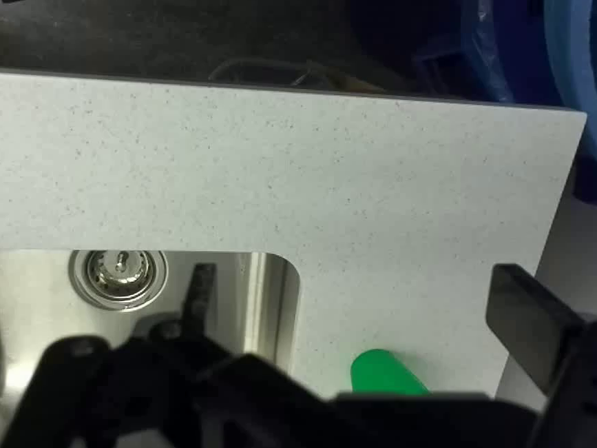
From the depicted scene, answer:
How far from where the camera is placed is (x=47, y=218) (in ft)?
1.39

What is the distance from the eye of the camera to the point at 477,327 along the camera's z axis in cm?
58.2

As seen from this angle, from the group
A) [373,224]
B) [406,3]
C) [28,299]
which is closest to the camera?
[373,224]

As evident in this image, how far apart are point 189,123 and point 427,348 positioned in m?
0.36

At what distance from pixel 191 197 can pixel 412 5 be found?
834 mm

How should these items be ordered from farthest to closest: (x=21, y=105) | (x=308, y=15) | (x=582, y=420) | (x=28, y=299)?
(x=308, y=15) → (x=28, y=299) → (x=21, y=105) → (x=582, y=420)

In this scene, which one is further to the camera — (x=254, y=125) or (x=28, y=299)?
(x=28, y=299)

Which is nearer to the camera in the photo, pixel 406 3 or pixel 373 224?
pixel 373 224

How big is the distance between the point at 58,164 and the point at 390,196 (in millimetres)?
301

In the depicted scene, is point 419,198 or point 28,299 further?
point 28,299

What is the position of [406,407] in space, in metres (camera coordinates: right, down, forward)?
(0.020, 0.034, 0.096)

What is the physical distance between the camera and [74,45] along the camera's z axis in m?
1.09

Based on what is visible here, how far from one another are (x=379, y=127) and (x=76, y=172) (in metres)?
0.27

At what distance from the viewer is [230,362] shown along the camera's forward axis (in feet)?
0.32

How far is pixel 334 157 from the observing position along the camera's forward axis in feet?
1.52

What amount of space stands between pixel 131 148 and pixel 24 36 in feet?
2.83

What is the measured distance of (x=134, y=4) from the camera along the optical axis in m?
1.09

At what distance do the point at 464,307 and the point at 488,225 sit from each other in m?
0.10

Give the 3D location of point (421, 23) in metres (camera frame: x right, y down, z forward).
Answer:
(0.247, -0.406, 1.044)

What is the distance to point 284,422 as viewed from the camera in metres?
0.08

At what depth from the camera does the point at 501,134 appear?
1.620ft

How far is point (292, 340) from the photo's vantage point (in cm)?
53.9

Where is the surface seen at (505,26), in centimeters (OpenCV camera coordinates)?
(25.2, -24.3, 64.2)
